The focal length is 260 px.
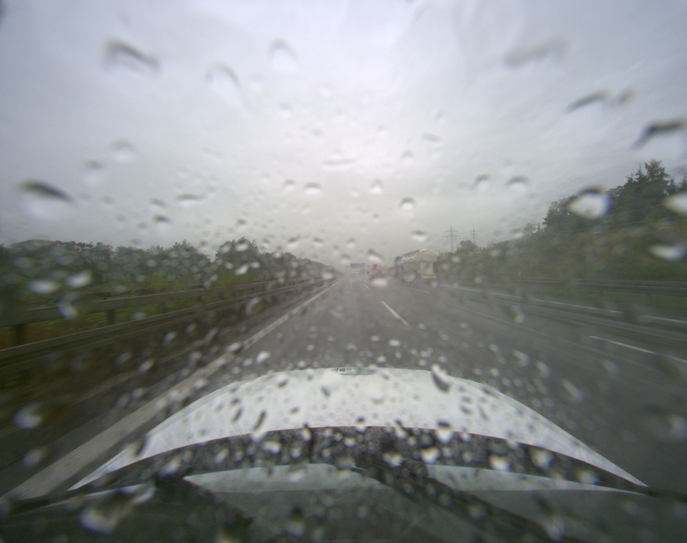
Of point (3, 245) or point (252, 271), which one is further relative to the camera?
point (3, 245)

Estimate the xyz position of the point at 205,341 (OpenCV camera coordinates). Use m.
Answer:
(-3.45, 1.70, 6.21)

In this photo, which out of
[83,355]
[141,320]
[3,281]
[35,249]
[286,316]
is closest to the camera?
[83,355]

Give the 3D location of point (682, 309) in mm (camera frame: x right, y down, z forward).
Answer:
(12152, 1407, 9340)

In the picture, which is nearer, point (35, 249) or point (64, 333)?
point (64, 333)

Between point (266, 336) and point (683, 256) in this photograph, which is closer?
point (266, 336)

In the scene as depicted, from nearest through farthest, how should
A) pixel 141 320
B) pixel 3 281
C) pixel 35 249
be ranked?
pixel 141 320, pixel 3 281, pixel 35 249

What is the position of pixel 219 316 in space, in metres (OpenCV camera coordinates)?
(-3.99, 1.42, 7.96)

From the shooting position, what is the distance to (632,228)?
19.2 metres

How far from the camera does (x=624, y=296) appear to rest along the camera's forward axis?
37.8 ft

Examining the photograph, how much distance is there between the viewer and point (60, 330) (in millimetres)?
4047

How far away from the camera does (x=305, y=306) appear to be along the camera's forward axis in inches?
463

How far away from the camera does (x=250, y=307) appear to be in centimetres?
981

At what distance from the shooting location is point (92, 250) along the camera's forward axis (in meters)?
31.0

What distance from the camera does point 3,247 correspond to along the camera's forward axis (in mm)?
23312

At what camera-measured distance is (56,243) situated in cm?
2719

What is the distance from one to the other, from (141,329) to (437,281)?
2434 cm

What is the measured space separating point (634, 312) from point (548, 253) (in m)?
17.9

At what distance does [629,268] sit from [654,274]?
1.36 meters

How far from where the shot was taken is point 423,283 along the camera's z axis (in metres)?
25.6

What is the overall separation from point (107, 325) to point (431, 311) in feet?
80.0

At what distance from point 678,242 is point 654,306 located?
30.2ft

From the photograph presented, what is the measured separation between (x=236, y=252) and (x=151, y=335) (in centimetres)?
7206
